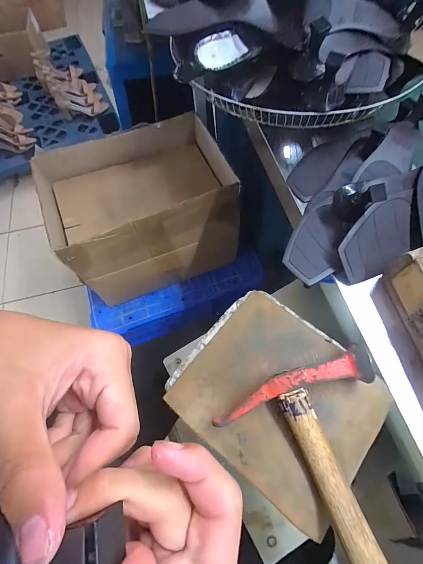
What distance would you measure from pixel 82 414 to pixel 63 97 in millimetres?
1912

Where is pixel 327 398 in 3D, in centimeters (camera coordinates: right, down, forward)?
(10.9, 11.0, 26.3)

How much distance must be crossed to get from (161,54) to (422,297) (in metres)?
0.793

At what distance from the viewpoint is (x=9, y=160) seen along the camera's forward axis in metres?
1.423

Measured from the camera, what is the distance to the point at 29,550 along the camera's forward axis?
92 millimetres

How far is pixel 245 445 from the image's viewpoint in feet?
0.829

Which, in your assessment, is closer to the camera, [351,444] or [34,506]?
[34,506]

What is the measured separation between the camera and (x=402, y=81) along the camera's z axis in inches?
16.81

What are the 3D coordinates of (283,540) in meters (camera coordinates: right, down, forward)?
(0.087, 0.312, 0.337)

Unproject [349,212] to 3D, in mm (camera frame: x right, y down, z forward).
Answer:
(176, -89, 356)

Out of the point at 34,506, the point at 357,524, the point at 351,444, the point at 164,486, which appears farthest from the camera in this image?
the point at 351,444

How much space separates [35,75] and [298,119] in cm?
192.3

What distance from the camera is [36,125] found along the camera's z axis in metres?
1.582

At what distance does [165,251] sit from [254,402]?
1.817ft

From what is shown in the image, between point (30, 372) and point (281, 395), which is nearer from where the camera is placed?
point (30, 372)

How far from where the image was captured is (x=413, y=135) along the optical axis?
378mm

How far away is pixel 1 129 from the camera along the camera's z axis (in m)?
1.387

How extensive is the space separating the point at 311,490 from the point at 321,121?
44.4cm

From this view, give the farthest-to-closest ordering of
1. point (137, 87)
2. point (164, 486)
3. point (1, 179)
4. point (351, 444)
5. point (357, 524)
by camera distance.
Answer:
point (1, 179) > point (137, 87) > point (351, 444) > point (357, 524) > point (164, 486)

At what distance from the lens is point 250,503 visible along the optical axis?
355 mm

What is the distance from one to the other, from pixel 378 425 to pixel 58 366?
0.286 m

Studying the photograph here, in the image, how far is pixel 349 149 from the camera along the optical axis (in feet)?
1.440

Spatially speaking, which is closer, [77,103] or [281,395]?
[281,395]
